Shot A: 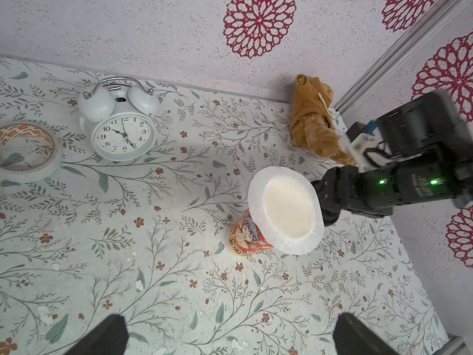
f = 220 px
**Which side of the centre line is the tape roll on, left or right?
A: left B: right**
A

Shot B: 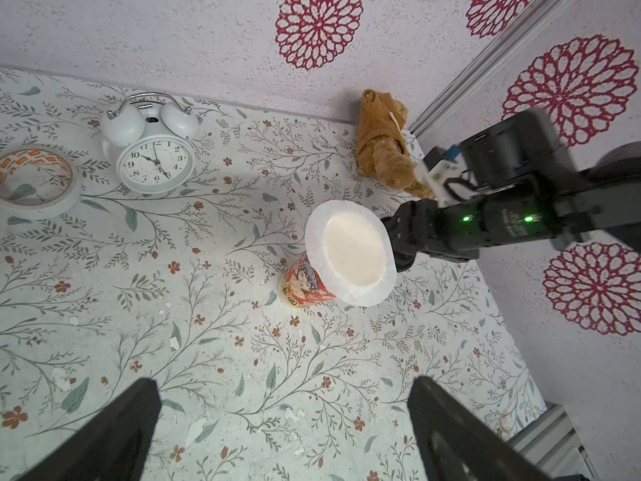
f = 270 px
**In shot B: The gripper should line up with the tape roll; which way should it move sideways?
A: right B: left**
B

